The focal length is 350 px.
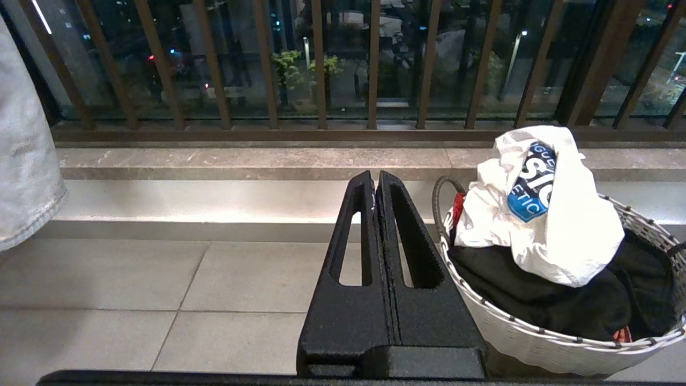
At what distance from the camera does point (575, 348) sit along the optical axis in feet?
1.47

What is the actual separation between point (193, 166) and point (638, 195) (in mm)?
1181

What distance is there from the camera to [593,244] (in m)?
0.50

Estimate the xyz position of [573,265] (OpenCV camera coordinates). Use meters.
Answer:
(0.335, 0.101, 0.499)

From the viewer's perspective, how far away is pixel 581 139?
89.6cm

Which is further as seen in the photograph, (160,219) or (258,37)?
(160,219)

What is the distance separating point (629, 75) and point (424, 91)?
0.51 m

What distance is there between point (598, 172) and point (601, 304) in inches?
18.64

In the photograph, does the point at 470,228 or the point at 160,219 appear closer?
the point at 470,228

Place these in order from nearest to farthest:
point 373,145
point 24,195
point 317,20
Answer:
point 24,195 < point 317,20 < point 373,145

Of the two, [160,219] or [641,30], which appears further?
[160,219]

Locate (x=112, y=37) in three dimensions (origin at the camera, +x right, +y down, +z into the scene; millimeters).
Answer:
(-550, -376, 821)

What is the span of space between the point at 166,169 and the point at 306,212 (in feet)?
1.25

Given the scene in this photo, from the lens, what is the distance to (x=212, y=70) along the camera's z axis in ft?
2.74

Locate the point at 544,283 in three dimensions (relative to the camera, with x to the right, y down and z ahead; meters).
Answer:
(0.307, 0.134, 0.522)

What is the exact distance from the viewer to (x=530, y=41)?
80.4 cm

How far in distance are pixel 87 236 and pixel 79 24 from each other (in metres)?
0.61

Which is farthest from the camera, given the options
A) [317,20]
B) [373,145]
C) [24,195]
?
[373,145]

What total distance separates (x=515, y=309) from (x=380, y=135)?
1.774 feet

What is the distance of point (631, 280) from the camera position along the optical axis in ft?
1.75

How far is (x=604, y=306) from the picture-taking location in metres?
0.52

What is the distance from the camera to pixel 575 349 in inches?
17.55

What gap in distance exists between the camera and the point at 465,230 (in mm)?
593
